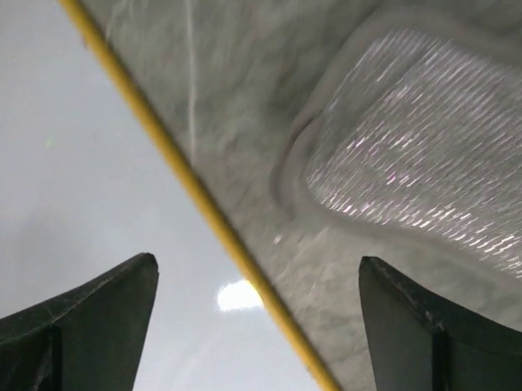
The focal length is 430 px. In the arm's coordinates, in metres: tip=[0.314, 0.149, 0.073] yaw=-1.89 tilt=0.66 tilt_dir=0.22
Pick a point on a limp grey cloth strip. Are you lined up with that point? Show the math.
Limp grey cloth strip: pixel (498, 152)
Where the gripper would land if lowered straight down: (314, 210)
Gap right in the image ≈ 0.075 m
Gap up in the image ≈ 0.033 m
Image right, in the arm's axes = (cos(yaw), sin(yaw)) = (cos(-1.89), sin(-1.89)) = (-0.314, -0.949)
Image up, in the arm's axes = (-sin(yaw), cos(yaw)) = (0.949, -0.314)
Move = gap right × image right + gap up × image up = 0.075 × (-0.314, -0.949) + 0.033 × (0.949, -0.314) = (0.008, -0.082) m
Target = tip + move = (0.314, 0.149) + (0.008, -0.082) = (0.322, 0.067) m
Length of the move = √(0.008² + (-0.082)²) = 0.082 m
Lined up (within 0.02 m)? 0.082 ≥ 0.02, so no
